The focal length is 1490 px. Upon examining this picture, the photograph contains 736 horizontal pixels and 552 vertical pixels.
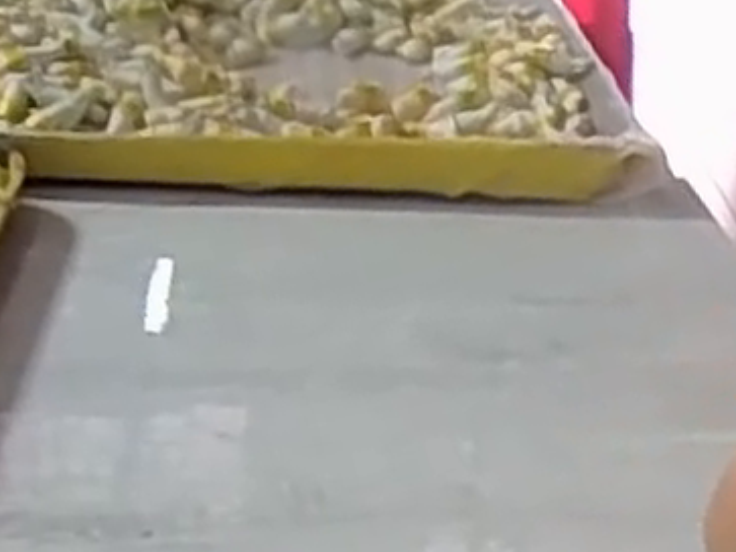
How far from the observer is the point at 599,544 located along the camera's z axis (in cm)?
22.2

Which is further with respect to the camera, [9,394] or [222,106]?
[222,106]

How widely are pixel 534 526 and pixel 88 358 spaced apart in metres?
0.09

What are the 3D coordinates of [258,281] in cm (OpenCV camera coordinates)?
(-2.2, 0.1, 29.6)

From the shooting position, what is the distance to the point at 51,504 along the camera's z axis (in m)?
0.22

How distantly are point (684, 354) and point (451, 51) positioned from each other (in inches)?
6.66

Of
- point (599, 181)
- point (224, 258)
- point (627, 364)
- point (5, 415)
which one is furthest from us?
point (599, 181)

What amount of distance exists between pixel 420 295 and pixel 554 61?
12.7 centimetres

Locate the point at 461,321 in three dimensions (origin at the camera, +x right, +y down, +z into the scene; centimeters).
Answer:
(1.8, 0.9, 28.7)

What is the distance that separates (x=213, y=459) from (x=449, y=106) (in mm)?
171

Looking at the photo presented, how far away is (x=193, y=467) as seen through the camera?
0.756ft

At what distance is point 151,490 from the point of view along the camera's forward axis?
0.737ft

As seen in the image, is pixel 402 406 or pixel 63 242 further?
pixel 63 242

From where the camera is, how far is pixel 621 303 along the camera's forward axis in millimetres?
299

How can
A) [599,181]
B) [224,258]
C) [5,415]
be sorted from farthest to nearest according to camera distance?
1. [599,181]
2. [224,258]
3. [5,415]

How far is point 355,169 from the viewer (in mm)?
334

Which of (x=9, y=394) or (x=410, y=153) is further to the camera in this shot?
(x=410, y=153)

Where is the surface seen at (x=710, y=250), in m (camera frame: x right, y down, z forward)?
(0.074, -0.006, 0.327)

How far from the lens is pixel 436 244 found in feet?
1.07

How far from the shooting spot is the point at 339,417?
0.25 meters

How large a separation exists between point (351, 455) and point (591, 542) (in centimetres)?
4.1

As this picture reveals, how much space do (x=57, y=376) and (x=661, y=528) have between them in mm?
104

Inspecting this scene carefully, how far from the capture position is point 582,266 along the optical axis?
0.32m
